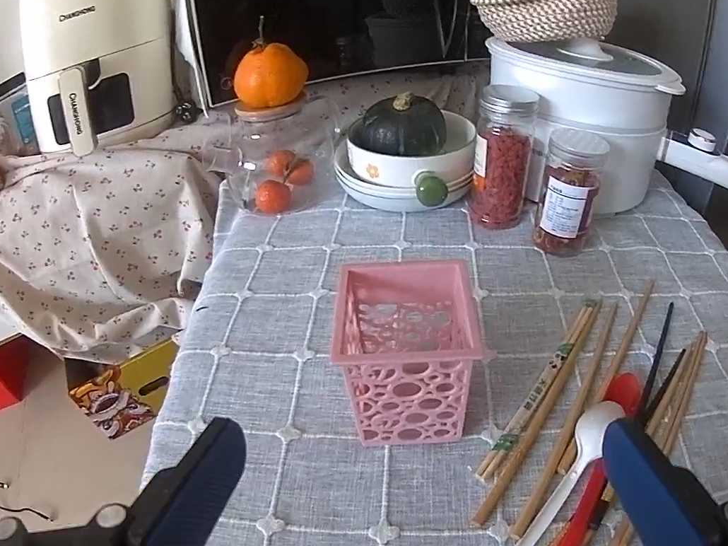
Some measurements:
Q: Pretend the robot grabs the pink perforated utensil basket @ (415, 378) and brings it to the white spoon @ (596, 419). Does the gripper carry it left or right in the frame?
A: Right.
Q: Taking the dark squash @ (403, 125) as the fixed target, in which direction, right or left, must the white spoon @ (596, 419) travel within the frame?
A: Left.
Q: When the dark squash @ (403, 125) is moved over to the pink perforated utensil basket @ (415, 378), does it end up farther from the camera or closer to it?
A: Closer.
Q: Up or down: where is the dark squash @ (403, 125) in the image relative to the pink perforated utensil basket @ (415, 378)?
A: Up.
